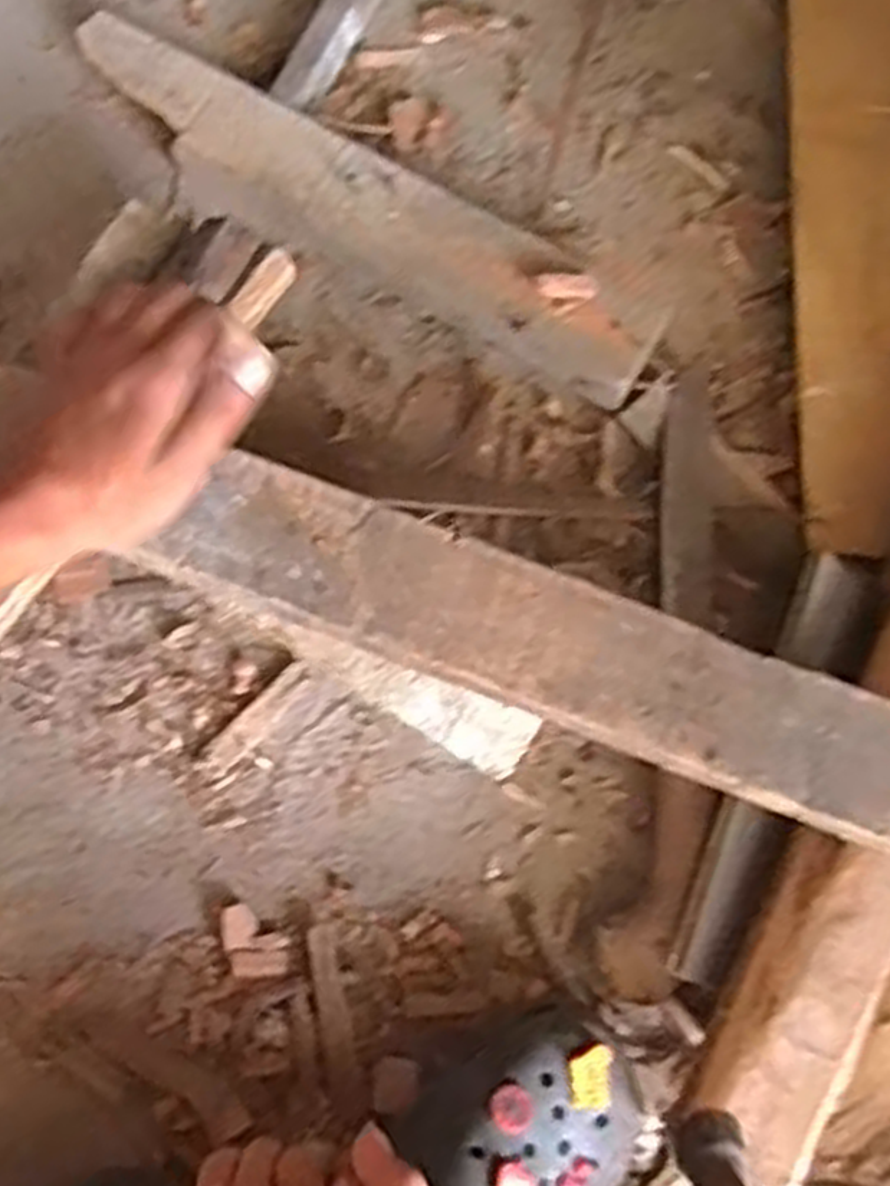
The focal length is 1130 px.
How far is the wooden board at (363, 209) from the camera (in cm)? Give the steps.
Edge pixels: (85, 64), (651, 356)
Actual span ≈ 38.4 cm
Span in the image = √((651 − 85)² + (356 − 64)²) = 637 px
Depth = focal length × actual span ÷ span in the image = 1130 × 38.4 ÷ 637 = 68.1 cm
